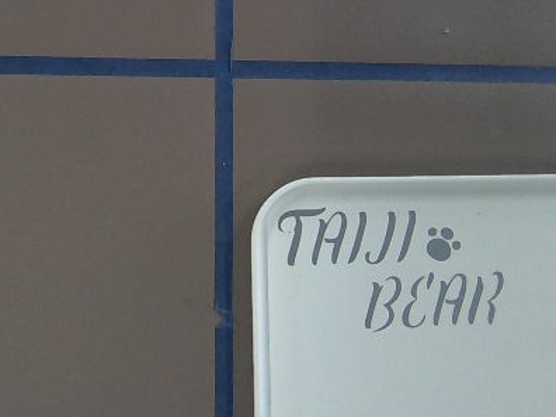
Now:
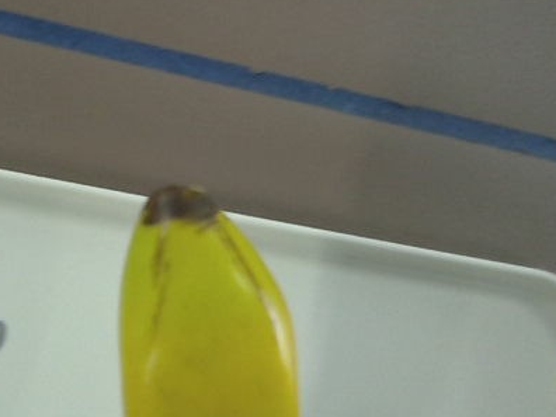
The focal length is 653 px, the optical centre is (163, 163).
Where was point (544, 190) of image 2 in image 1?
out of view
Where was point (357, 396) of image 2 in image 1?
out of view
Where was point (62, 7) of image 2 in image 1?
[493, 54]
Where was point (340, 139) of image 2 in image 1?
out of view
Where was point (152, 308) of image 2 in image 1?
out of view
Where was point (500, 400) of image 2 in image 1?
out of view
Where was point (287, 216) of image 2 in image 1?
out of view
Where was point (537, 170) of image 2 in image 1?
out of view
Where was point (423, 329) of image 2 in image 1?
out of view
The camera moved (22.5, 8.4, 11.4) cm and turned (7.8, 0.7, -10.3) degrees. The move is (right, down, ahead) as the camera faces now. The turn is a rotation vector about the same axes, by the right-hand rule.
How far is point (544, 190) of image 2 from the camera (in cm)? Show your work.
In image 1: out of view, so can't triangulate
Estimated depth ≈ 27.4 cm
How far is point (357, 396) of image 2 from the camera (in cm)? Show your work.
In image 1: out of view, so can't triangulate
Estimated depth ≈ 25.2 cm
